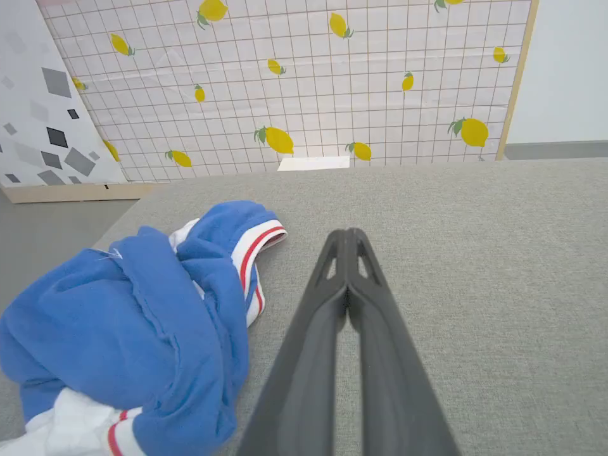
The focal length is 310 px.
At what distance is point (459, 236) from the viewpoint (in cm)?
29.5

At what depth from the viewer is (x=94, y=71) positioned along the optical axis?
0.88m

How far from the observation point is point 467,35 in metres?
0.69

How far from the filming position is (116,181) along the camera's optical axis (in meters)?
1.12

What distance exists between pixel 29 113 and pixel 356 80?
98.3 centimetres

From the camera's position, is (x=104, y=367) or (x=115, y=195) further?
(x=115, y=195)

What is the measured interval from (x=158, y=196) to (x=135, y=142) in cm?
64.1

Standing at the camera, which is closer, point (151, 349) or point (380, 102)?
point (151, 349)

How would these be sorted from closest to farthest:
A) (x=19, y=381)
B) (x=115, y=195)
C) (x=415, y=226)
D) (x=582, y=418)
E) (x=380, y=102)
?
(x=582, y=418) → (x=19, y=381) → (x=415, y=226) → (x=380, y=102) → (x=115, y=195)

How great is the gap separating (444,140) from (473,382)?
798mm

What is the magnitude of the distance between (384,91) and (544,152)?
575mm

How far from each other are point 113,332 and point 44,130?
111.9 cm

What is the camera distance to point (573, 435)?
16.5 cm

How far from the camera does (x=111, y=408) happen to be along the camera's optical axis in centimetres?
18.6

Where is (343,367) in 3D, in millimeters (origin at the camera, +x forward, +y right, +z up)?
(219, 28, -97)

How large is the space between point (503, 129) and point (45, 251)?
55.35 inches

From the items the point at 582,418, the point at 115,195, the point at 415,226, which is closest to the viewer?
the point at 582,418

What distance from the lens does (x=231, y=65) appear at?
2.679ft

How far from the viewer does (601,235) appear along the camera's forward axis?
0.27 m

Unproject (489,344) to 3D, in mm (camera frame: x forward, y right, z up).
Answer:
(212, 132, -83)

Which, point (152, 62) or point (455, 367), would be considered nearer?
point (455, 367)

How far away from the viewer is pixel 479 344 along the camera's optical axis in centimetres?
21.4

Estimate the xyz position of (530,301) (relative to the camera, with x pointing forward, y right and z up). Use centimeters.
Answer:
(22.9, 17.7, -5.8)
